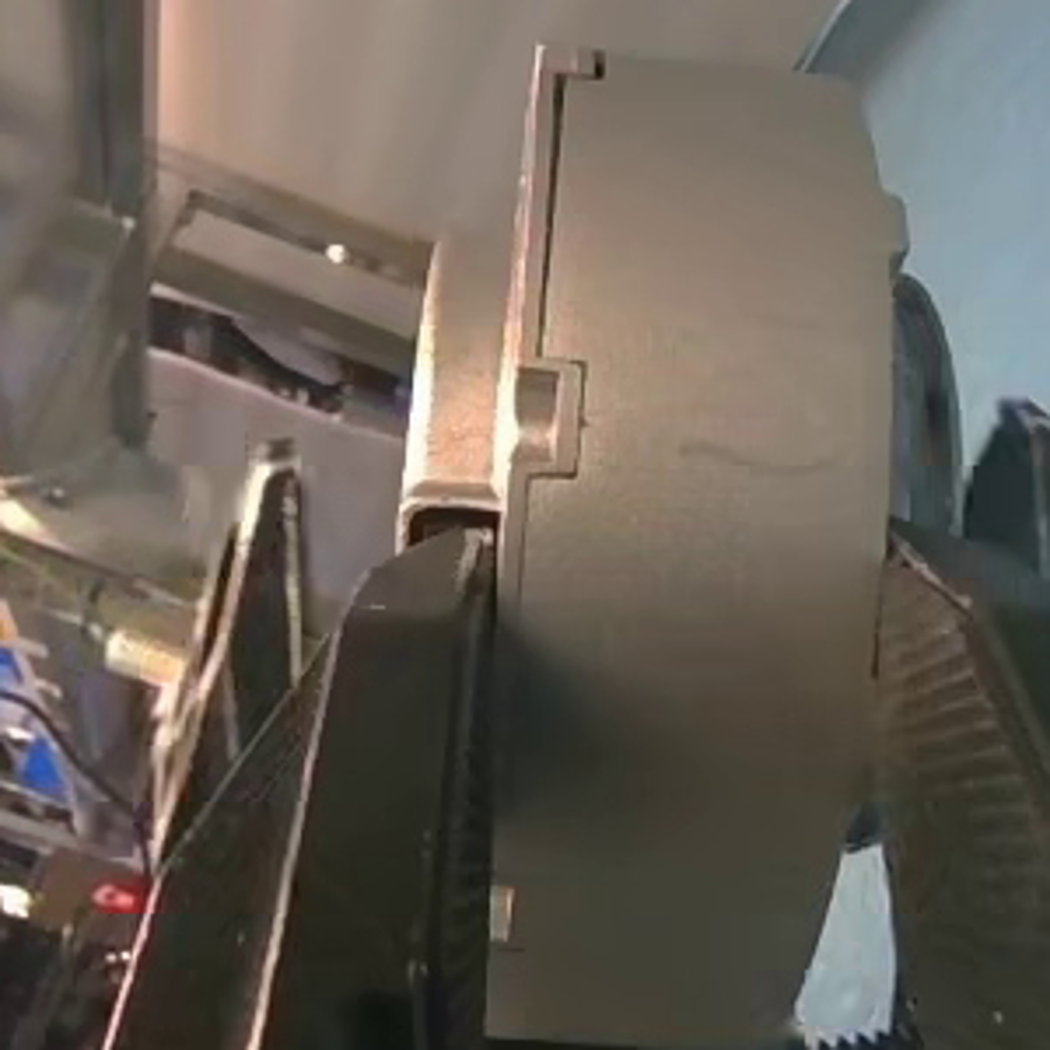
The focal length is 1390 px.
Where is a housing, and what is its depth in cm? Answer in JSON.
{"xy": [680, 551], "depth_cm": 9.1}
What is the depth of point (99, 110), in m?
0.880
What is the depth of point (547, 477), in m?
0.092
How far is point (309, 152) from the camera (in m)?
1.032
